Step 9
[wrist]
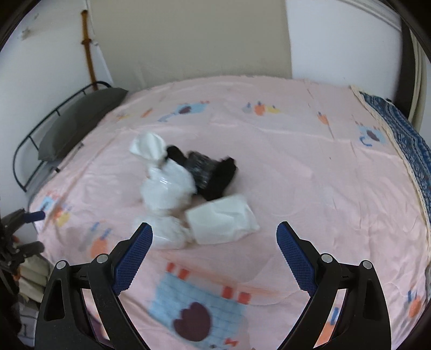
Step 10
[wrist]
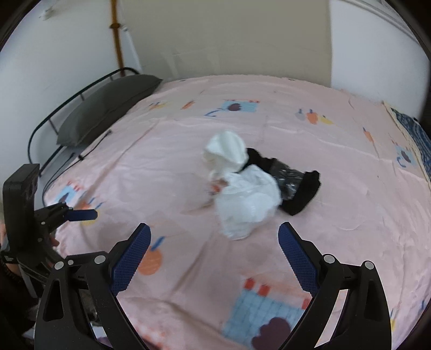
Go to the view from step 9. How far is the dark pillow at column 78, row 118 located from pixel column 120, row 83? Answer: 0.583 meters
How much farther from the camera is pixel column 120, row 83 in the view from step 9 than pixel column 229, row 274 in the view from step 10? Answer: 0.742 meters
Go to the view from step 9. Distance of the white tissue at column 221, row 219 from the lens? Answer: 0.188 meters
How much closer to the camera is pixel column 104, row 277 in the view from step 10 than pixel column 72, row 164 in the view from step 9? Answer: 0.403 meters
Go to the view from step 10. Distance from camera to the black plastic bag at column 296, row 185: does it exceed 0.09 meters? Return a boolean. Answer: true
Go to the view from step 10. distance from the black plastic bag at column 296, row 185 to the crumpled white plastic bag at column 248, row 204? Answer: 0.069 meters
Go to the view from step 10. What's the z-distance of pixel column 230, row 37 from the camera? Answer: 0.591 meters
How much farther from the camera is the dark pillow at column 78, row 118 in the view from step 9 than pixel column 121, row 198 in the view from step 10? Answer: 0.232 meters
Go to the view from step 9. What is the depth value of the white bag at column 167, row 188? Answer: 0.212 meters
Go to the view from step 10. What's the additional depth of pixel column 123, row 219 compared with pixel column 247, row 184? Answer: 0.069 meters
